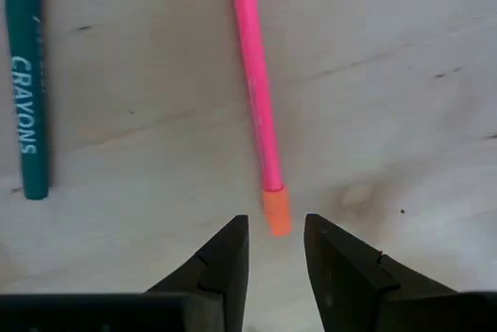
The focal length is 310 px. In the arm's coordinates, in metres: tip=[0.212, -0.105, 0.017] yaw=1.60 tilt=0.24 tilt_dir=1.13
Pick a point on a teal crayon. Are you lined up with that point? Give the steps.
Teal crayon: at (28, 96)
Going straight down, the gripper lands at: (254, 190)
Offset right in the picture ≈ -0.076 m
Offset up in the picture ≈ 0.045 m
Picture right, in the arm's axes = (cos(yaw), sin(yaw)) = (cos(1.60), sin(1.60)) = (-0.029, 1.000)
Picture up, in the arm's axes = (-sin(yaw), cos(yaw)) = (-1.000, -0.029)
Move = offset right * picture right + offset up * picture up = -0.076 * (-0.029, 1.000) + 0.045 * (-1.000, -0.029) = (-0.043, -0.077) m
New position = tip + move = (0.212, -0.105) + (-0.043, -0.077) = (0.169, -0.182) m
Length of the move = sqrt((-0.043)^2 + (-0.077)^2) = 0.088 m
Lined up (within 0.02 m)? 0.088 >= 0.02, so no
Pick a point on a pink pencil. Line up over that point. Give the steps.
Pink pencil: at (257, 96)
Going straight down, the gripper lands at: (254, 190)
Offset right in the picture ≈ 0.000 m
Offset up in the picture ≈ 0.041 m
Picture right, in the arm's axes = (cos(yaw), sin(yaw)) = (cos(1.60), sin(1.60)) = (-0.029, 1.000)
Picture up, in the arm's axes = (-sin(yaw), cos(yaw)) = (-1.000, -0.029)
Move = offset right * picture right + offset up * picture up = 0.000 * (-0.029, 1.000) + 0.041 * (-1.000, -0.029) = (-0.041, -0.001) m
New position = tip + move = (0.212, -0.105) + (-0.041, -0.001) = (0.171, -0.106) m
Length of the move = sqrt((-0.041)^2 + (-0.001)^2) = 0.041 m
Lined up already (within 0.02 m)? 0.041 >= 0.02, so no
